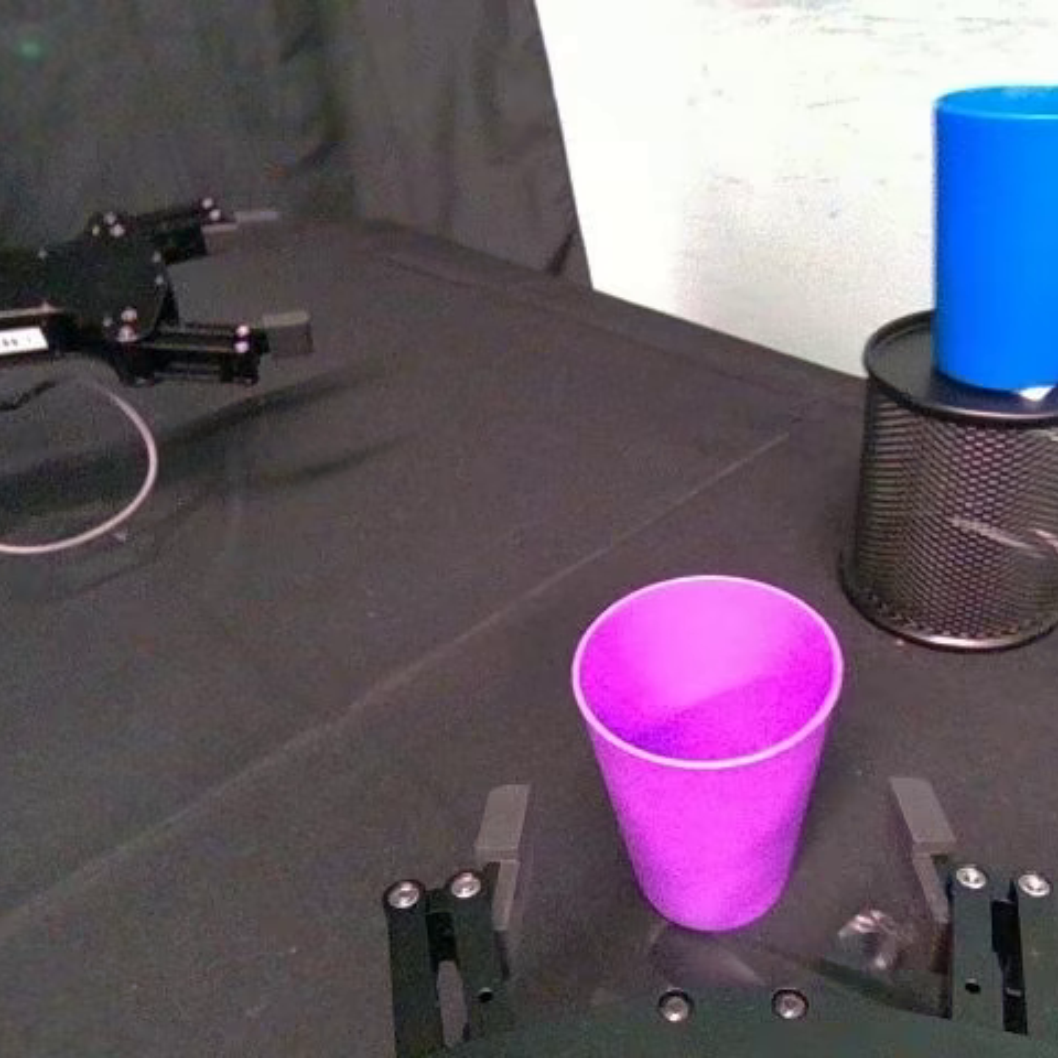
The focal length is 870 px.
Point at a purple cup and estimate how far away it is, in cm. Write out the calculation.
Position in the image: (708, 677)
Edges: (645, 894), (734, 578)
Size in the image = sqrt((734 - 645)**2 + (894 - 578)**2) = 328 px
Physical size ~ 8.8 cm
Distance from the camera = focal length * physical size / size in the image = 870 * 8.8 / 328 = 23.3 cm
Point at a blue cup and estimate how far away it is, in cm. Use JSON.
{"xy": [1041, 164], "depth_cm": 23.1}
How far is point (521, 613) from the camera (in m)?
0.350
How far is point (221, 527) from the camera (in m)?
0.414
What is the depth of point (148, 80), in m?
0.712
